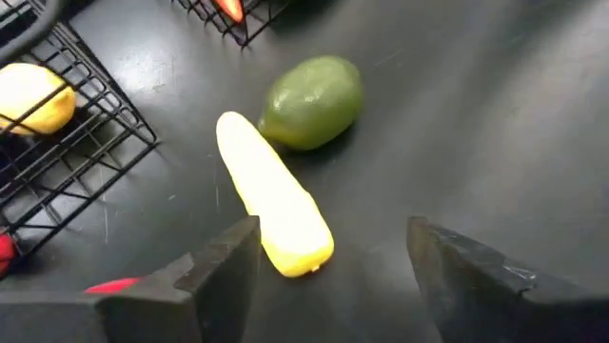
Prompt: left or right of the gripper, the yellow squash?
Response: left

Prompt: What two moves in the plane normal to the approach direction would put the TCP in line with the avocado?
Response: 0.7 cm to the left, 3.3 cm up

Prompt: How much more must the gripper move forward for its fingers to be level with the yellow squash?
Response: 5.9 cm

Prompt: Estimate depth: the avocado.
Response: 18.8 cm

